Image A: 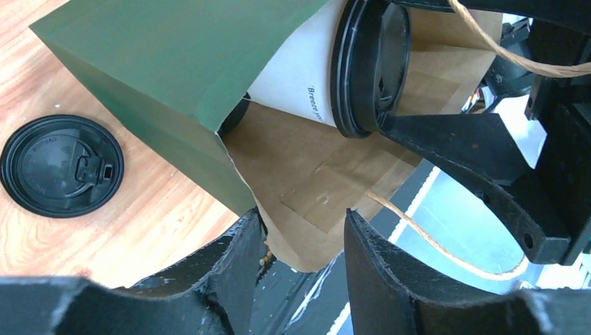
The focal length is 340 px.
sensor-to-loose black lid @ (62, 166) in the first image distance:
311 mm.
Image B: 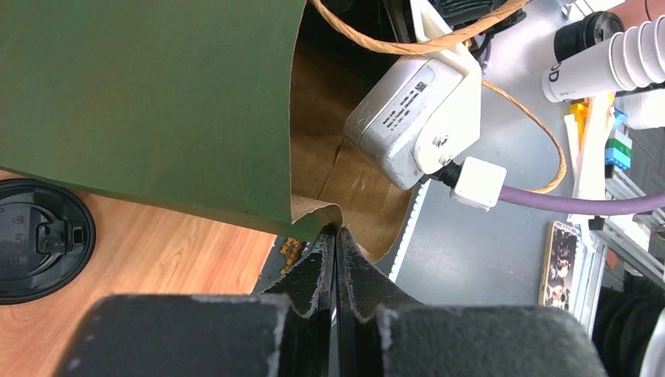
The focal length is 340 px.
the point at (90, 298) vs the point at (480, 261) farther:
The point at (480, 261).
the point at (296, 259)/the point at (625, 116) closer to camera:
The point at (296, 259).
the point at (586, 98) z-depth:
616 mm.
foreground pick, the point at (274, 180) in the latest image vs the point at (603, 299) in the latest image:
The point at (274, 180) in the latest image.
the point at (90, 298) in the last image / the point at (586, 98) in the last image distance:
789 mm.
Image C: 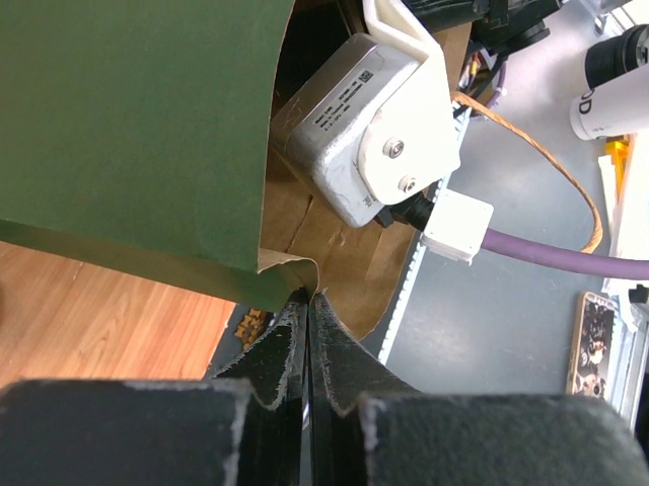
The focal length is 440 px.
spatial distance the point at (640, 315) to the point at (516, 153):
333 mm.
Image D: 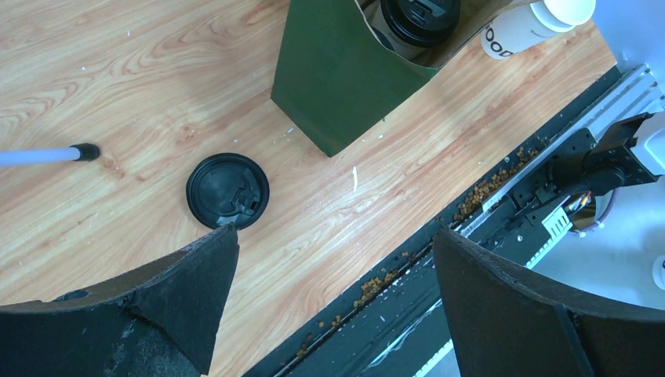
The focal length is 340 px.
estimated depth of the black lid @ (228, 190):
398 mm.
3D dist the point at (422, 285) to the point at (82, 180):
439 mm.
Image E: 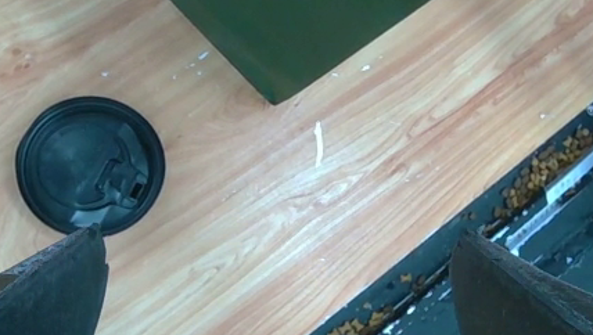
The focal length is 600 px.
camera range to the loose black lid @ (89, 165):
389 mm.
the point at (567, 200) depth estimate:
516 mm.
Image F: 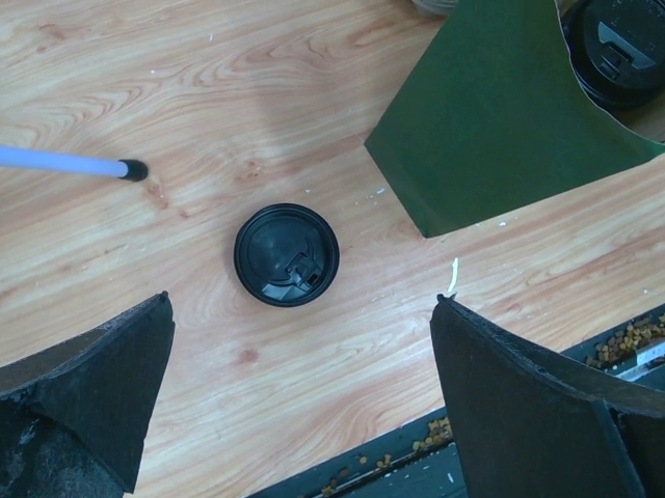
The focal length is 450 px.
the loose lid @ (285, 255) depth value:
401 mm.
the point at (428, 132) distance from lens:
309 mm.
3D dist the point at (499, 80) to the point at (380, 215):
224 mm.
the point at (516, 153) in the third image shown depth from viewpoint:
554 mm.
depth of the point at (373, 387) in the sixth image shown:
417 mm.
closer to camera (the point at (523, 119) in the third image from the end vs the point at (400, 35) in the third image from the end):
The point at (400, 35) in the third image from the end.
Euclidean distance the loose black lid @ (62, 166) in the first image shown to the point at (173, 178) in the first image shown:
98 mm.
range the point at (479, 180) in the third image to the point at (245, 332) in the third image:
321 mm.
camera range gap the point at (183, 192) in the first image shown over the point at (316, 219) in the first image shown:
156 mm.
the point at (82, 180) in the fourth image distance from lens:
372 mm.
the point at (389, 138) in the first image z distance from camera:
217 mm.
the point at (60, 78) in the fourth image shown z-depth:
374 mm.
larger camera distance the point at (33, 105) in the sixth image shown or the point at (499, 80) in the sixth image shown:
The point at (33, 105) in the sixth image shown.
